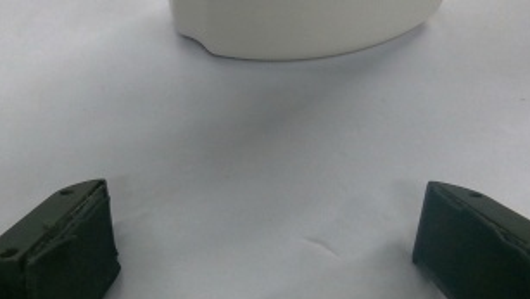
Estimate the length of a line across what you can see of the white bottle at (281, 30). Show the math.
Physical size: about 8.6 cm
Endpoints: (176, 30), (410, 30)
Size in pixels = 410 - 176 = 234 px
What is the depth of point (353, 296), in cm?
10.0
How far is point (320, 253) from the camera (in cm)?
10.4
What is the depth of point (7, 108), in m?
0.12
